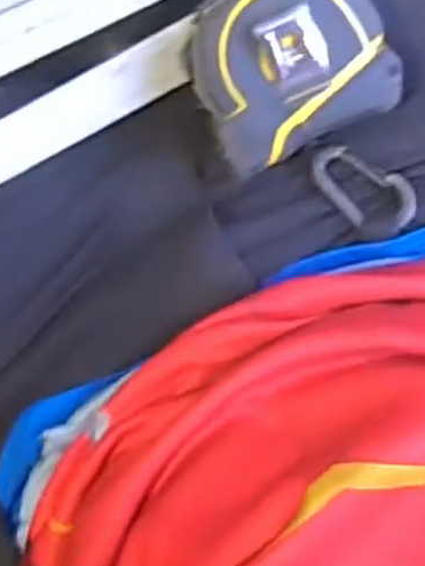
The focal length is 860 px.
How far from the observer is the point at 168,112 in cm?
38.2

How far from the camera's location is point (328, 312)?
12.85 inches

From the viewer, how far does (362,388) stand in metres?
0.300

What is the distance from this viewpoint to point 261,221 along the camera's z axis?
1.204 feet

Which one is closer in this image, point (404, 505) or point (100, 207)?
point (404, 505)

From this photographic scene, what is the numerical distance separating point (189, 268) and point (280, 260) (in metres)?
0.038

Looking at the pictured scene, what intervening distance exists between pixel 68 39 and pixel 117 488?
19.1 centimetres

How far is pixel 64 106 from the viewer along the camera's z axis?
38.3 cm

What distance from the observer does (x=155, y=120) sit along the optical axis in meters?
0.383

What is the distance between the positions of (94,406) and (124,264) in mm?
62

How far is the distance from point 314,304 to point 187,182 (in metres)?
0.093

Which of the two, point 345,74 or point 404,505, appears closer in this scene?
point 404,505

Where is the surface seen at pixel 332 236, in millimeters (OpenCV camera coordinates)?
(50, -20, 365)

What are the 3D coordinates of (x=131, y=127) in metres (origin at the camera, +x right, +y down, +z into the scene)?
(-0.037, -0.071, 0.383)

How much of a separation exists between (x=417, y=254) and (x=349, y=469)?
114 mm

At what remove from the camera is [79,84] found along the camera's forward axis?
380 millimetres

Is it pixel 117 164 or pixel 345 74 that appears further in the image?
pixel 117 164

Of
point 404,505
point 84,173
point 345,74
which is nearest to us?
point 404,505

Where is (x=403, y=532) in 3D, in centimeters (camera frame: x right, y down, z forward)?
(5.7, 7.4, 27.5)

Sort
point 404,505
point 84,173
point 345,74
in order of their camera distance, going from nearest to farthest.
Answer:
point 404,505 → point 345,74 → point 84,173

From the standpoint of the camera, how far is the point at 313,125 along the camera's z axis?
35.4cm

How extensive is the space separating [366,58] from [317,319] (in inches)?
4.30

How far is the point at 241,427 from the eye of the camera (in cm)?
31.5
